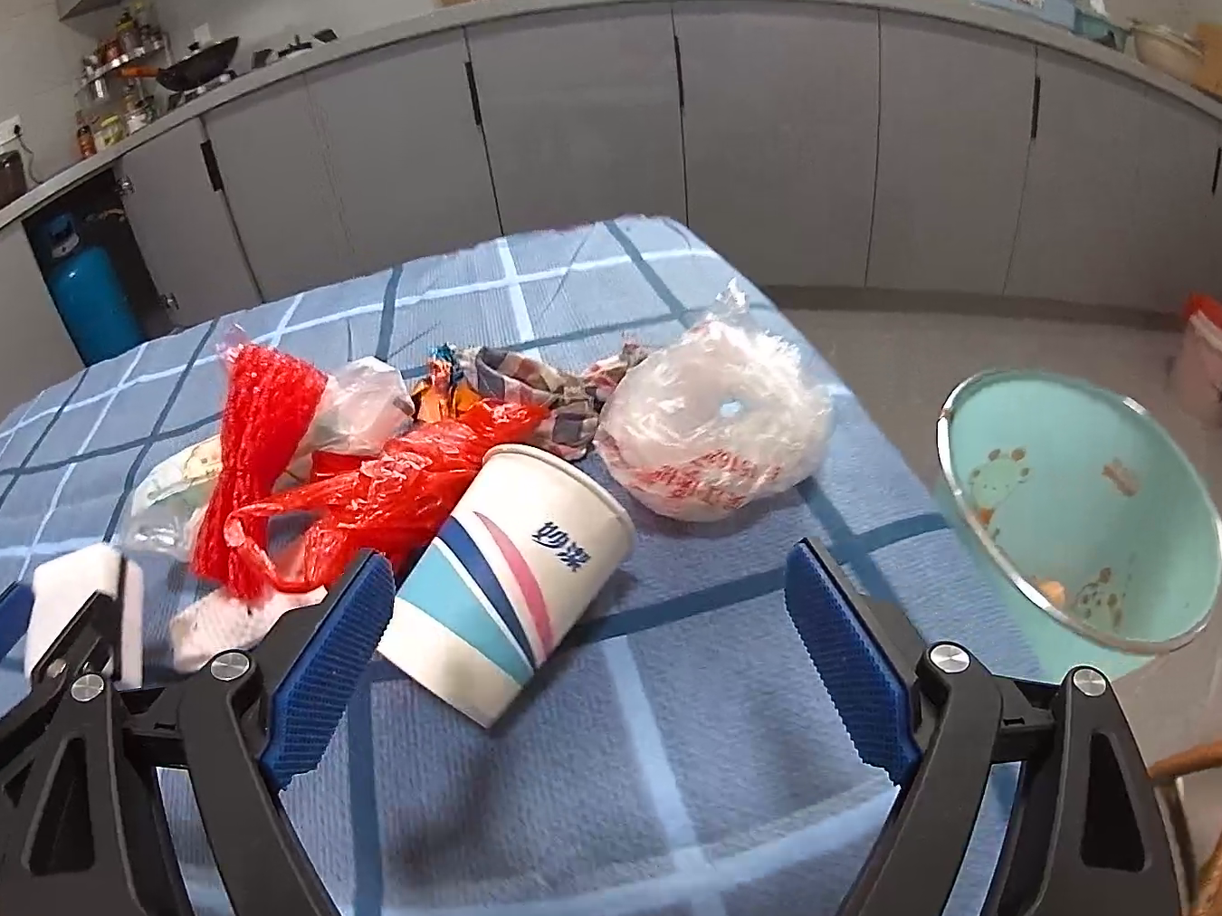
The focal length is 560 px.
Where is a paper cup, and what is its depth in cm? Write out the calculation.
Pixel: (527, 548)
Opposite edges: (438, 534), (570, 627)
Apparent size = √((570 - 438)² + (627 - 534)²) = 161 px
True size ≈ 5.3 cm
Distance from the camera = focal length · true size / apparent size = 560 · 5.3 / 161 = 18.4 cm
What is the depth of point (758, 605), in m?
0.199
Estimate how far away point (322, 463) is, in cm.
23.6
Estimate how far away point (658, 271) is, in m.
0.429
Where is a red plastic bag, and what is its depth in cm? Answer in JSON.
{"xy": [386, 507], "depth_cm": 20.1}
